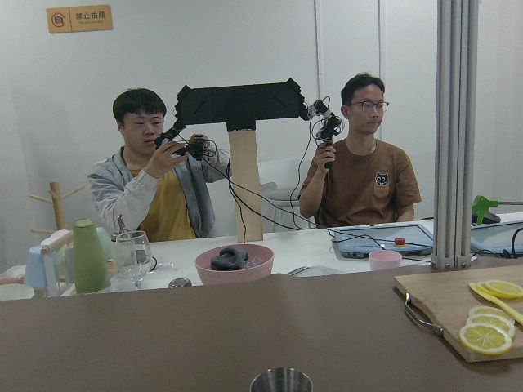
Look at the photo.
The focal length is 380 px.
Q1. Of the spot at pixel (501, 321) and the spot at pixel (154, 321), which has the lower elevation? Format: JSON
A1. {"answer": "spot at pixel (154, 321)"}

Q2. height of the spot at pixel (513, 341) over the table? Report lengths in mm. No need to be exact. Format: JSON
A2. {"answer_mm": 19}

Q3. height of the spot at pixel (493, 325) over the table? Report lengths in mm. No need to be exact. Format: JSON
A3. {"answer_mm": 28}

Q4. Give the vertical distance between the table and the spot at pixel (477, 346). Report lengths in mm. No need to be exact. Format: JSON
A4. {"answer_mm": 24}

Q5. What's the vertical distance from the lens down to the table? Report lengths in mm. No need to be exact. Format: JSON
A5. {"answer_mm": 323}

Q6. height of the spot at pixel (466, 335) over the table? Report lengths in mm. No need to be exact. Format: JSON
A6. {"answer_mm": 25}

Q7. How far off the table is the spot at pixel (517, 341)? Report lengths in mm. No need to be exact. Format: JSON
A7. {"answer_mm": 19}

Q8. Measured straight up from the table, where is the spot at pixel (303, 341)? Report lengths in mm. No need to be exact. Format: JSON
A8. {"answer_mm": 0}

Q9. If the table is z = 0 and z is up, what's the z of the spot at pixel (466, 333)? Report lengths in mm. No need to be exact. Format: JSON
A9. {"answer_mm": 26}

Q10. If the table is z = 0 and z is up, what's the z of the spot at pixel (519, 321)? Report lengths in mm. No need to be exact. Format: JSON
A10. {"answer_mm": 26}

